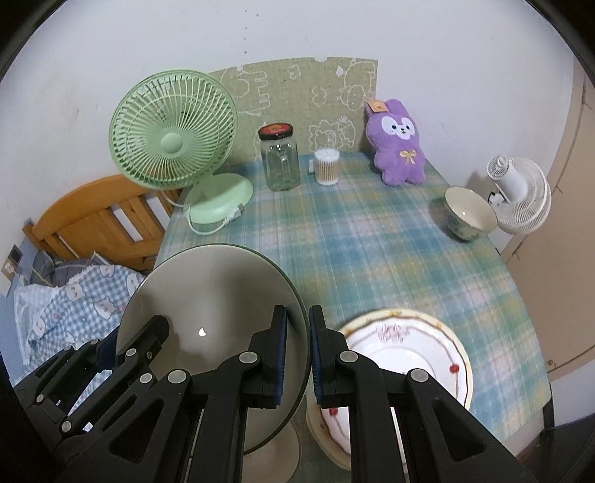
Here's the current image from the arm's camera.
Comparing the spot at pixel (364, 378) and the spot at pixel (278, 162), the smaller distance from the camera belongs to the spot at pixel (364, 378).
The distance between the camera and the spot at pixel (159, 369) comes out to 124 mm.
The photo places the spot at pixel (410, 340) at a depth of 241 mm.
Of the spot at pixel (453, 190) and the spot at pixel (146, 123), the one sitting further away is the spot at pixel (453, 190).
